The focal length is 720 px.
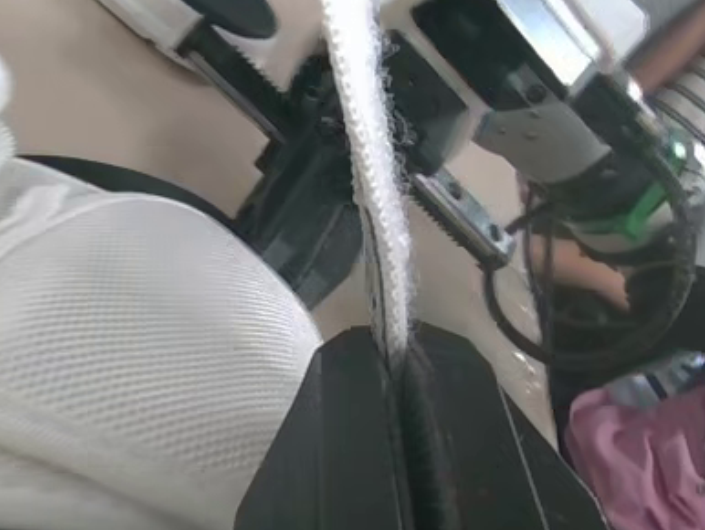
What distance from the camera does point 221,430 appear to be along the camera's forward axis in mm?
100

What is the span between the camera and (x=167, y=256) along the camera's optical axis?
129 millimetres

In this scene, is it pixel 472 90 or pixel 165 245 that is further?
pixel 472 90

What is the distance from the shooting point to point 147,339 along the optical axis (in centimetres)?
10.8

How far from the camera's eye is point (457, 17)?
18.5 centimetres

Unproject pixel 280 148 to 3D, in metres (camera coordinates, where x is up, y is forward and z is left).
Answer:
(0.033, 0.210, 0.021)

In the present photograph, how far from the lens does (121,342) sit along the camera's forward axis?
0.106 meters

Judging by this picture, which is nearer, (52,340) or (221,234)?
(52,340)

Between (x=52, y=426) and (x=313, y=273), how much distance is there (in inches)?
4.01

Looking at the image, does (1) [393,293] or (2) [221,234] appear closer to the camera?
(1) [393,293]

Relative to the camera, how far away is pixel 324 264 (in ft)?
0.624

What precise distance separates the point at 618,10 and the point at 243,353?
0.129 metres

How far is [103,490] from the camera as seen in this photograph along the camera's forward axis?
0.309 feet

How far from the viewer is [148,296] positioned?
117 millimetres

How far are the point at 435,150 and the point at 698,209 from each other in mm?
166

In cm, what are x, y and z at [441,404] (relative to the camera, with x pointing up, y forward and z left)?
(-1.3, 6.9, -0.8)

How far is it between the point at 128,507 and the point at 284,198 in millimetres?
110

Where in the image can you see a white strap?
[360,154]
